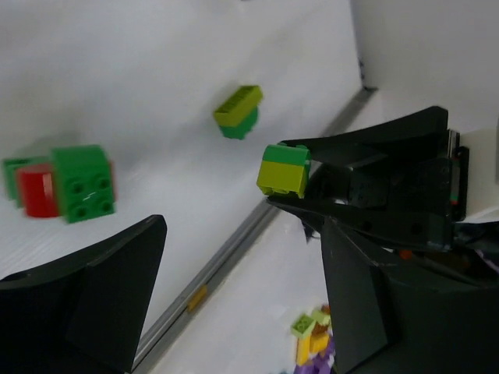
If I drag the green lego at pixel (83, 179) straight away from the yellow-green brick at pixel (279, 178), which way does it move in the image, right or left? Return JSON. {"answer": "left"}
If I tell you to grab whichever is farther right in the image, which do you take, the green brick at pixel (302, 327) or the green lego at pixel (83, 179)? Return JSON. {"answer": "the green brick"}
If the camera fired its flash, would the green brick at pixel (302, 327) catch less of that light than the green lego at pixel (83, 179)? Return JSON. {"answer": "yes"}
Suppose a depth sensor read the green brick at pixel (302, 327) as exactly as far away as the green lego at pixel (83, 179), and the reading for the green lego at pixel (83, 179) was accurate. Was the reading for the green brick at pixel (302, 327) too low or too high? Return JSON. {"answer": "too low"}
